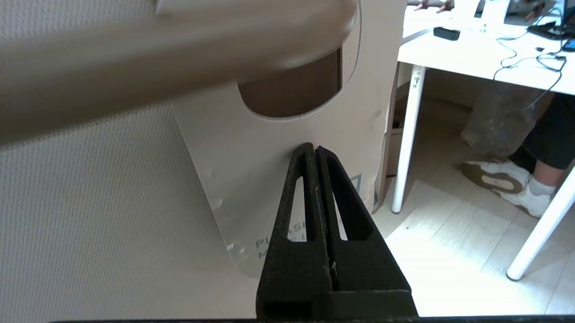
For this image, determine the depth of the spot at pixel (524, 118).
122.4 centimetres
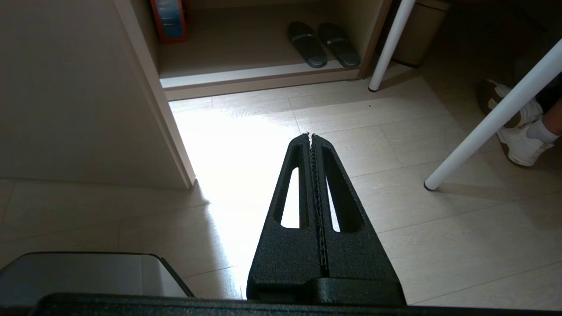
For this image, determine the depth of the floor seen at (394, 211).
87.8 centimetres
